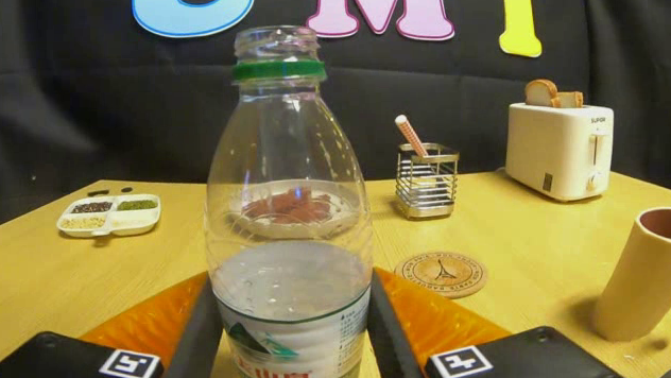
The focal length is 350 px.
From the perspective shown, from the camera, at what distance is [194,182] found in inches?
28.09

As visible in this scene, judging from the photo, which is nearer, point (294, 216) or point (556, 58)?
point (294, 216)

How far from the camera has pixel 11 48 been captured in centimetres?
49.9

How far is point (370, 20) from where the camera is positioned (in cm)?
65.2

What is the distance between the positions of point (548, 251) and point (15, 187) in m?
1.085

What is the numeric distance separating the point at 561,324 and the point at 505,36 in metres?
0.817

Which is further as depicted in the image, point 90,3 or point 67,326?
point 90,3

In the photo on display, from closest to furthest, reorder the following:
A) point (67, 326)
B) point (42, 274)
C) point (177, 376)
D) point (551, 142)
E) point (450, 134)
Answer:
point (177, 376), point (67, 326), point (42, 274), point (551, 142), point (450, 134)

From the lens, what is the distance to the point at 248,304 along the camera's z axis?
108 millimetres

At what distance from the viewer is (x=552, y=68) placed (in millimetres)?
801

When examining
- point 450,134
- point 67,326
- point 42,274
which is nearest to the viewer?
point 67,326

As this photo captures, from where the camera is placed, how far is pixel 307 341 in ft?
0.367

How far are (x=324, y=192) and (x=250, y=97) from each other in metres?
0.042

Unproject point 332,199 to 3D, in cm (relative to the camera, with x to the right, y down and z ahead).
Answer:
(-0.1, 0.4, 10.7)

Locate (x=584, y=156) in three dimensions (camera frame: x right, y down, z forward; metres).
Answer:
(0.401, -0.037, 0.454)

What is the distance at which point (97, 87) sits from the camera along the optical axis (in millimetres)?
594

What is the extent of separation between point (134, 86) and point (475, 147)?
2.615 ft

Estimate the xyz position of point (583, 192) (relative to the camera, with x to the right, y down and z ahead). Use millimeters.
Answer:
(412, 29, 474)

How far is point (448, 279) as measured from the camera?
0.290 metres

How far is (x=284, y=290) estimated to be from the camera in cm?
10.7

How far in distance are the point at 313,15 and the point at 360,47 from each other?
0.125m

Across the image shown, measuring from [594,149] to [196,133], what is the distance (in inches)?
29.33

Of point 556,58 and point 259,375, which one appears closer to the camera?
point 259,375
